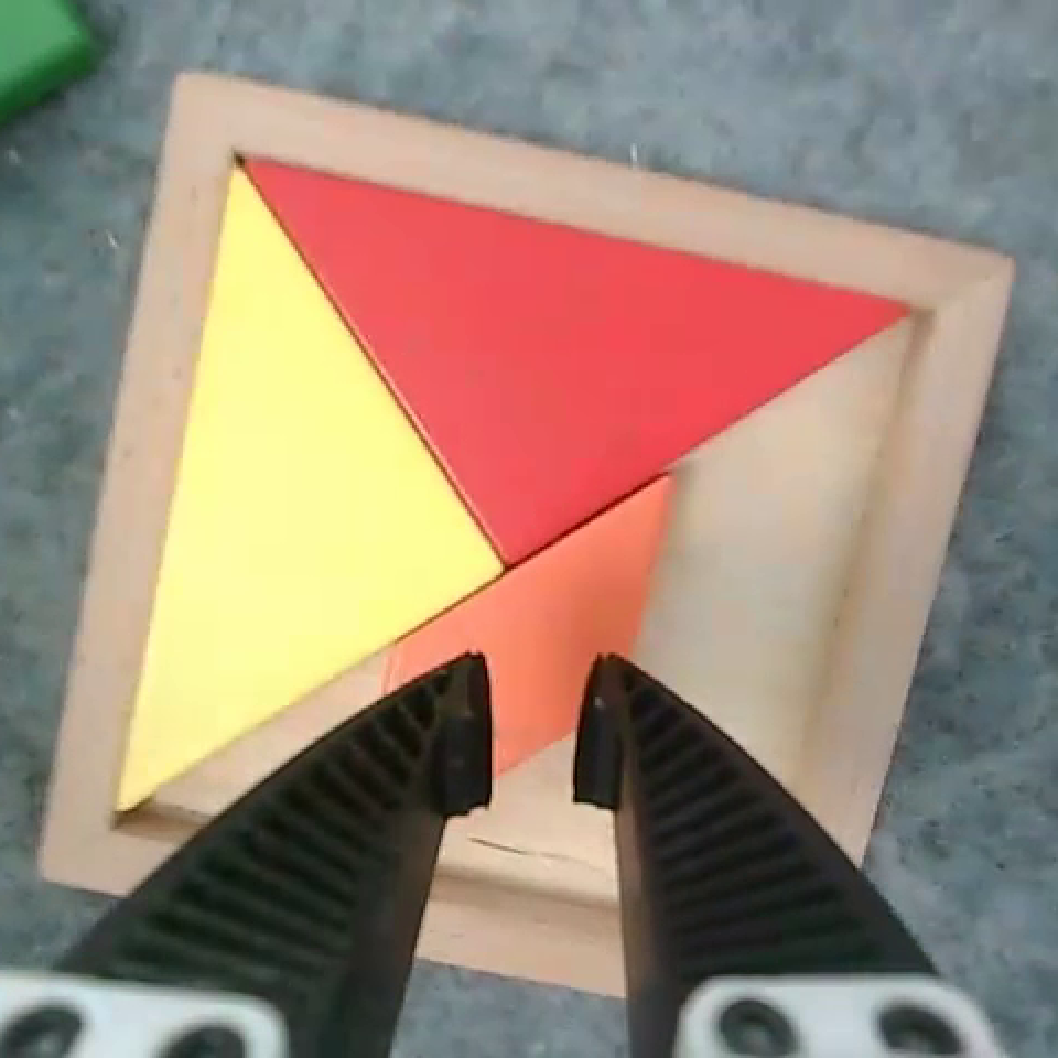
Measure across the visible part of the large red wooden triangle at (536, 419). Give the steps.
Physical size ≈ 5.1 cm
Edge pixels: (504, 565), (579, 229)
Size in pixels = √((579 − 504)² + (565 − 229)²) = 344 px
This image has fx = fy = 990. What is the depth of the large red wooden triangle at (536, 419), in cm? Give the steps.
Distance = focal length × physical size ÷ size in pixels = 990 × 5.1 ÷ 344 = 14.7 cm
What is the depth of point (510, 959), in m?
0.159
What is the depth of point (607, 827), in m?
0.158
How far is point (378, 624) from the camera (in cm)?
15.1
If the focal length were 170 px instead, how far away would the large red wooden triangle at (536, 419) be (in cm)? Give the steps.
Distance = focal length × physical size ÷ size in pixels = 170 × 5.1 ÷ 344 = 2.5 cm
